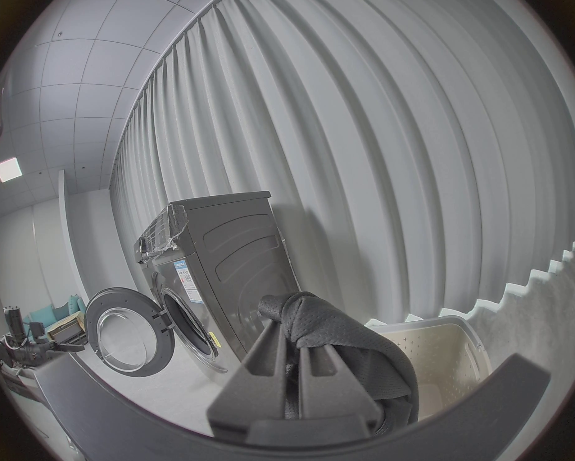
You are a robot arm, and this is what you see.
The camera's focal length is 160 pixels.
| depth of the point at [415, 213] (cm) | 54 |
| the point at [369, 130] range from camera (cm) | 54 |
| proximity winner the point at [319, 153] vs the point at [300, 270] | point at [319, 153] |
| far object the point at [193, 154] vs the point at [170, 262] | point at [193, 154] |
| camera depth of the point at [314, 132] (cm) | 66 |
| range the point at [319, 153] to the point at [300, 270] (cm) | 57 |
